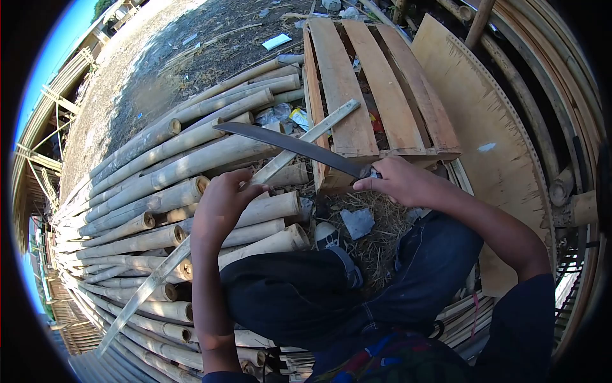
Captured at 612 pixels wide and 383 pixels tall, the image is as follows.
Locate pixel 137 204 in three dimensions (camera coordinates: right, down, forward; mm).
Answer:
(-726, 66, 563)

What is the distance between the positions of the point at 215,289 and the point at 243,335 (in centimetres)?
33.6

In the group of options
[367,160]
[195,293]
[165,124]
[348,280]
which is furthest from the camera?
[165,124]

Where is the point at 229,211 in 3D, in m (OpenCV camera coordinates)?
(-0.110, 0.031, 0.240)

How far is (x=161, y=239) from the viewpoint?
0.508 meters

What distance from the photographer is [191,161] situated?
0.561m

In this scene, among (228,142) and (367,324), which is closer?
(367,324)

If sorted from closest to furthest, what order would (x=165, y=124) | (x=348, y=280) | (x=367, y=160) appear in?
(x=367, y=160)
(x=348, y=280)
(x=165, y=124)

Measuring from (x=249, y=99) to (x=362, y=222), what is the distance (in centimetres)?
69.4

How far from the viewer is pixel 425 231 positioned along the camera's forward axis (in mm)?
324

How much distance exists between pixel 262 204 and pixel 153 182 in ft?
1.614

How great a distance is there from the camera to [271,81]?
0.800m

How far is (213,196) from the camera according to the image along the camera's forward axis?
236mm

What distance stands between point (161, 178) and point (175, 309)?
481 mm

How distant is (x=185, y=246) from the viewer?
0.253m

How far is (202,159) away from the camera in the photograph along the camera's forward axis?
55.5cm

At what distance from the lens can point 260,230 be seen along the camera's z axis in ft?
1.902

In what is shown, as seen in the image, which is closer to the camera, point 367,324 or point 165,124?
point 367,324

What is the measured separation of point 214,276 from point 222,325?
0.337 ft

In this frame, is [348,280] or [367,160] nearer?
[367,160]

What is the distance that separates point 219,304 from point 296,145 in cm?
28.8

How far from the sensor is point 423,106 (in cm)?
41.3

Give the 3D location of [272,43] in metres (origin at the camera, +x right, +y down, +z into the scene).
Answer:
(-0.275, -0.984, 1.041)
